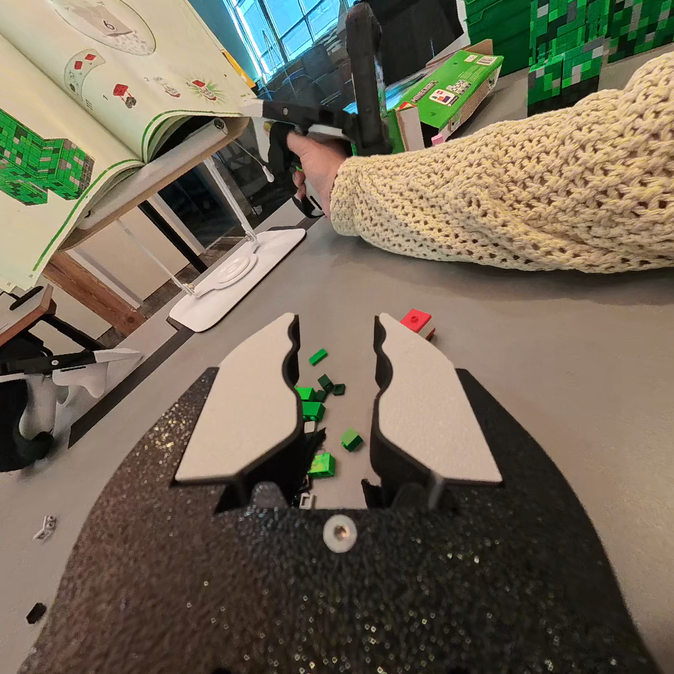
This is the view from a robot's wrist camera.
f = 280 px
est. distance the knit sleeve at (510, 189) to the green set box at (448, 94) (inches) ... 14
est. distance the surface at (594, 440) to the surface at (594, 351) (inches) ... 2
est. distance the surface at (4, 621) to the surface at (54, 323) (inches) ... 69
est. distance the surface at (504, 60) to the surface at (145, 78) (inches) ... 24
farther target (the green set box at (448, 94), the knit sleeve at (510, 189)) ... green set box
estimated depth of the surface at (4, 621) (inches) ... 8
